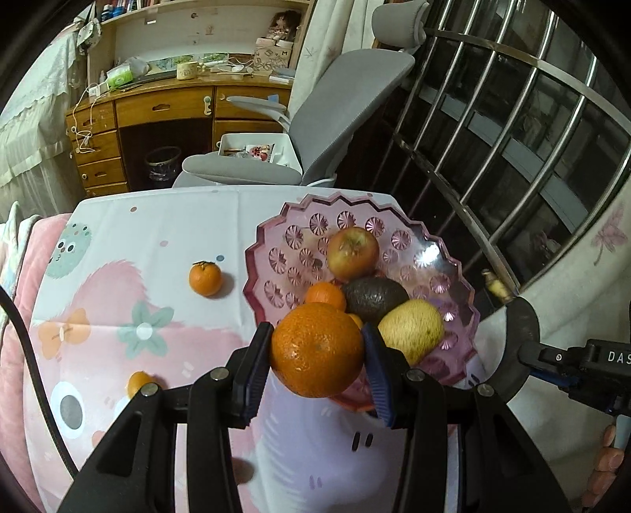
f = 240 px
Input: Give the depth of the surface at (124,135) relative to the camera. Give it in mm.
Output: About 792 millimetres.
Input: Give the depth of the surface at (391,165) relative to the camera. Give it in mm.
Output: About 695 millimetres.
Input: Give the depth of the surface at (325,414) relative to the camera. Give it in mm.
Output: About 214 millimetres.
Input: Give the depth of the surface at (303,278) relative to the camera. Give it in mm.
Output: About 290 millimetres.
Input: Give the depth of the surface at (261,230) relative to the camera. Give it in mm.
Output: About 249 millimetres.
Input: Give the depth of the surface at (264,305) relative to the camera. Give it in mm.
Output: About 207 millimetres.
